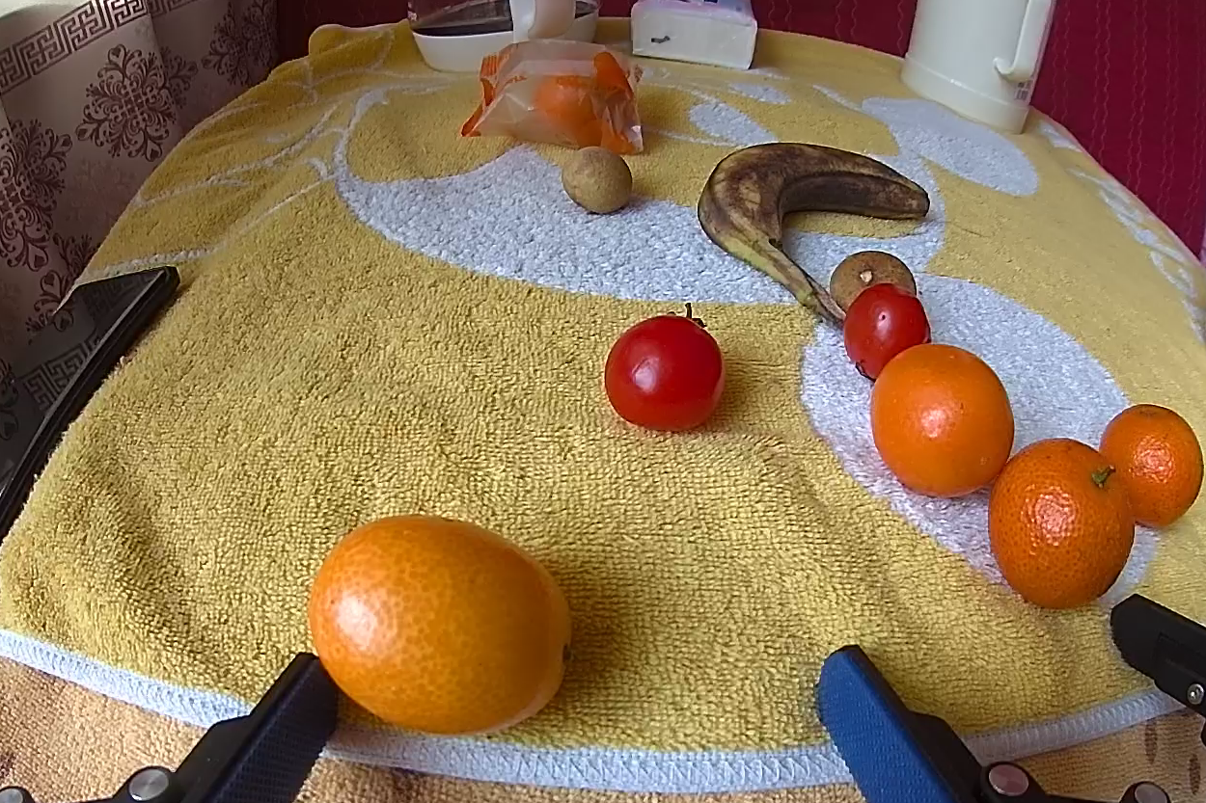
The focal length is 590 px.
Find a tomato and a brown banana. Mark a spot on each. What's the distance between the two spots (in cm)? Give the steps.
Tomato: at (665, 375), depth ≈ 13.2 cm
Brown banana: at (761, 184), depth ≈ 18.6 cm
Gap across the image ≈ 9.6 cm
Depth gap = 18.6 - 13.2 = 5.4 cm
Straight-line distance = √(gap across the image² + depth gap²) = √(9.6² + 5.4²) = 11.0 cm
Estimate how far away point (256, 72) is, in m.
0.622
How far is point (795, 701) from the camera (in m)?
0.104
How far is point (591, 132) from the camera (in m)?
0.237
